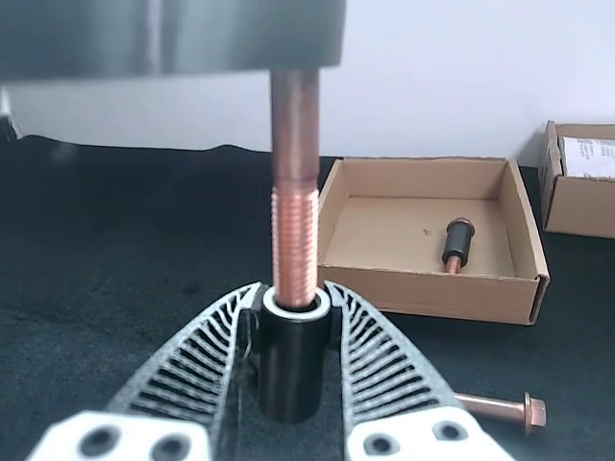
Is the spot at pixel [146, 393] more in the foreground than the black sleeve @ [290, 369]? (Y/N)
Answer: Y
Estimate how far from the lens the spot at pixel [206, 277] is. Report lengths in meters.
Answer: Approximately 0.35 m
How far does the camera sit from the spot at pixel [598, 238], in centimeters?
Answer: Approximately 34 cm
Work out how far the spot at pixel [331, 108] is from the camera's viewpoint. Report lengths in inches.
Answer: Approximately 19 in
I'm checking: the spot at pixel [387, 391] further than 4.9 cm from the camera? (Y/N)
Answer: Y
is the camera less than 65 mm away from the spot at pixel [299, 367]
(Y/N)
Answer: N
